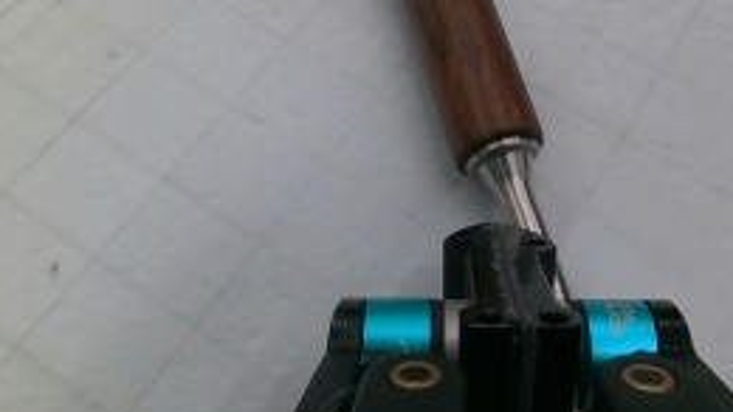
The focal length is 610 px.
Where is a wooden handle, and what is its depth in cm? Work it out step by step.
Position in the image: (486, 108)
Edges: (420, 39), (495, 14)
Apparent size = √((495 - 420)² + (39 - 14)²) = 79 px
Physical size ≈ 1.6 cm
Distance from the camera = focal length × physical size / apparent size = 610 × 1.6 / 79 = 12.4 cm
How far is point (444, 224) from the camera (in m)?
0.118
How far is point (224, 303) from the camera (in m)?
0.110
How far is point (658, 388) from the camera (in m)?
0.065
